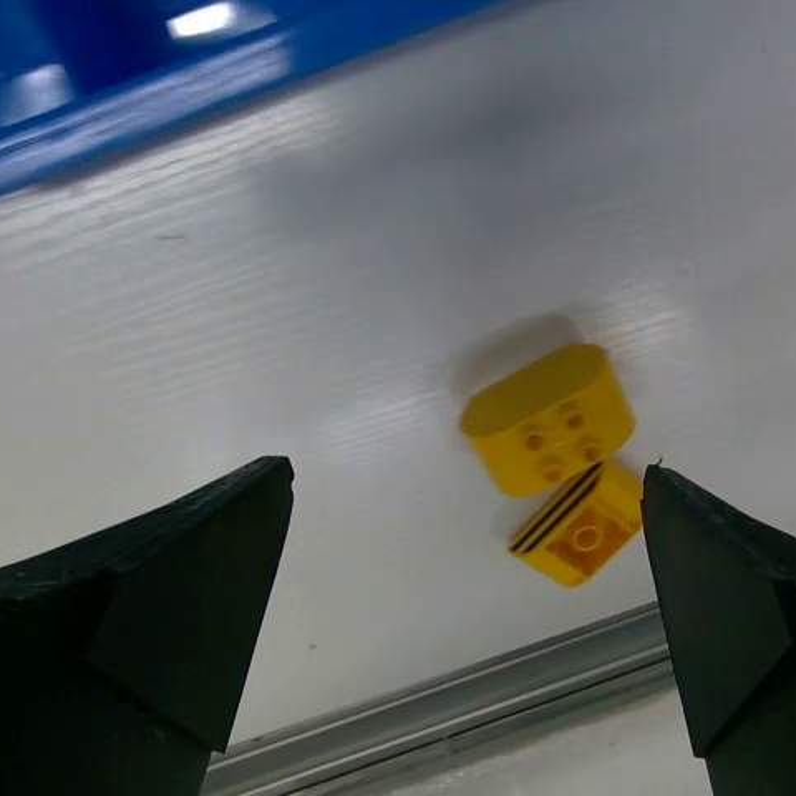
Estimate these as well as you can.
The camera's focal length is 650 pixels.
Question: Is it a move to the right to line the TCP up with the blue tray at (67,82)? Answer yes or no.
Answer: No

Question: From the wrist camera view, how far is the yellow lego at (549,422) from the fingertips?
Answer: 9.0 cm

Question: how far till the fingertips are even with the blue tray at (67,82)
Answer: 11.2 cm

